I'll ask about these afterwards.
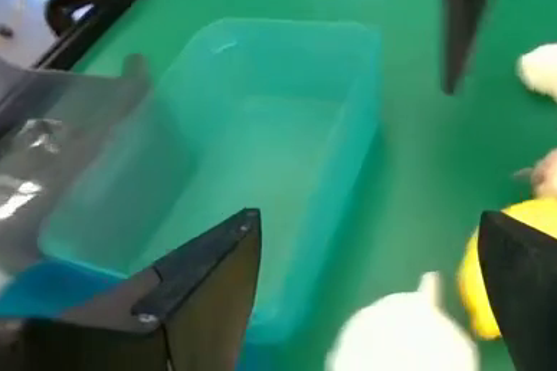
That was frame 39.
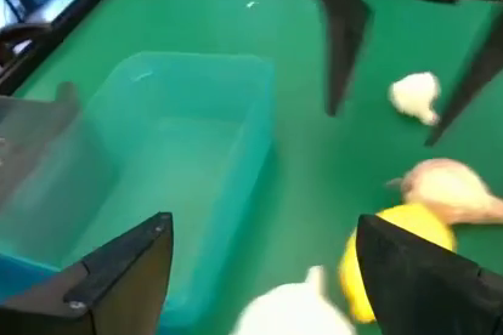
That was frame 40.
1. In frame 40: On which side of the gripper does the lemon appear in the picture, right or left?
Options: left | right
right
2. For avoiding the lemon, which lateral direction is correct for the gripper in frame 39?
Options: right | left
left
